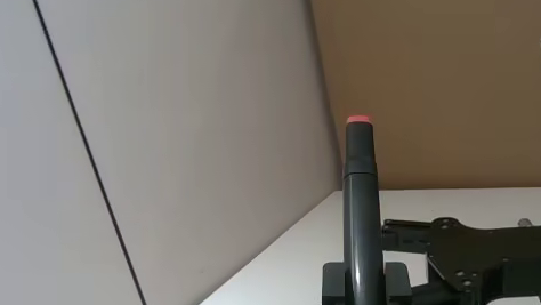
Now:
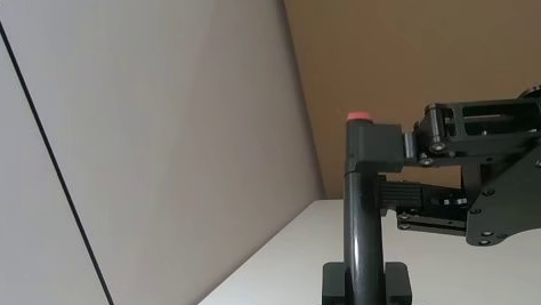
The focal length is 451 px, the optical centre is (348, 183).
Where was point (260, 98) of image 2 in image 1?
[284, 88]
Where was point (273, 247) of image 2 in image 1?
[293, 234]
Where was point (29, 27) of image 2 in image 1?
[66, 18]
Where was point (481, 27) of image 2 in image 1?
[505, 21]
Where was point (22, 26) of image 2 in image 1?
[59, 17]
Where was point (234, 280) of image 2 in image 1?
[255, 265]
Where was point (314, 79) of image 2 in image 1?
[337, 70]
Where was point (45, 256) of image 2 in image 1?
[78, 236]
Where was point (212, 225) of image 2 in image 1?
[235, 212]
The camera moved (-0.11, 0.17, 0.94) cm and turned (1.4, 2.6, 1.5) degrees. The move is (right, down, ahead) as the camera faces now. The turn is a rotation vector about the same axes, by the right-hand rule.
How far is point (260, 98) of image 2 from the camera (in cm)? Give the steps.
Same point in image 1: (284, 88)
Lens distortion: small
Without the rotation = (284, 88) rotated by (-1.4, -2.6, -1.5) degrees = (261, 101)
Parallax in y = 101 - 98 = 3 px, too small to triangulate
Depth by eye: about 70.0 cm
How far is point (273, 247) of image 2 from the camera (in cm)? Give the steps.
Same point in image 1: (293, 234)
Lens distortion: small
Without the rotation = (293, 234) rotated by (-1.4, -2.6, -1.5) degrees = (273, 247)
Parallax in x = 273 - 273 = 0 px, too small to triangulate
Depth by eye: about 67.3 cm
